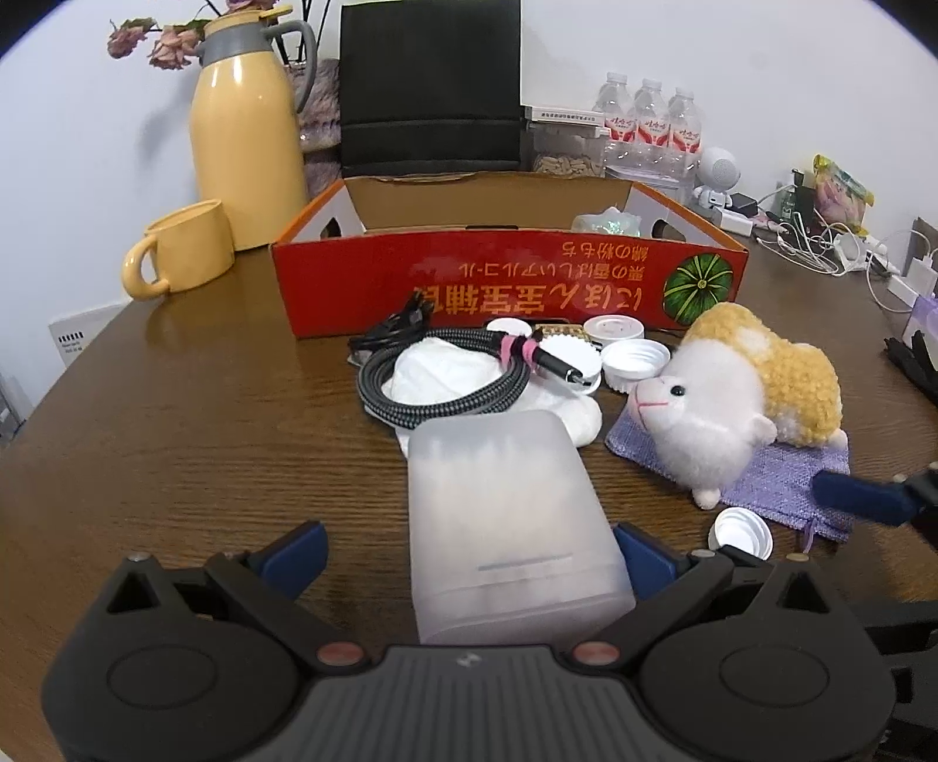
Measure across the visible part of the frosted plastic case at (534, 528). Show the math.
Real size ≈ 6.1 cm
Endpoints: (410, 535), (609, 525)
Size in the image = √((609 − 410)² + (535 − 525)²) = 199 px
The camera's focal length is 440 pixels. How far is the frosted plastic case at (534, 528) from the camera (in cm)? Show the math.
Depth = focal length × real size ÷ size in the image = 440 × 6.1 ÷ 199 = 13.5 cm
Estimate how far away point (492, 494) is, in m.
0.136
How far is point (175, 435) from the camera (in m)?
0.216
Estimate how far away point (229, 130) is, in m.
0.349
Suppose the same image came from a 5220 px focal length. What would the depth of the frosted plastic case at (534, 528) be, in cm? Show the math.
Depth = focal length × real size ÷ size in the image = 5220 × 6.1 ÷ 199 = 160.0 cm
